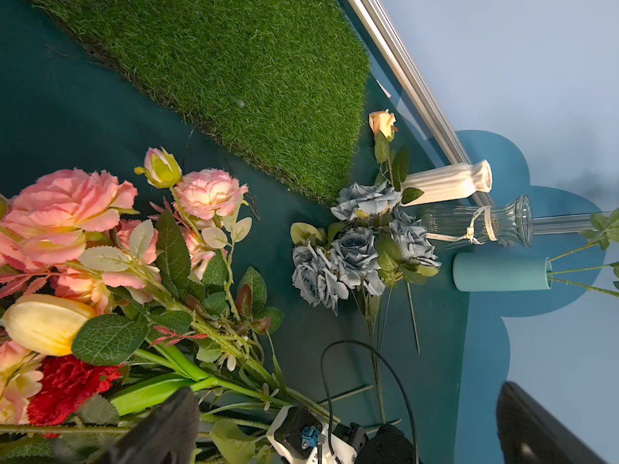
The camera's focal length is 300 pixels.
Question: Robot, how far forward along the gripper's axis is the red flower near [74, 379] from your fingertips?
Answer: 7cm

Question: teleop check: sideways distance from claw to the red flower near [74, 379]?
Answer: left by 18cm

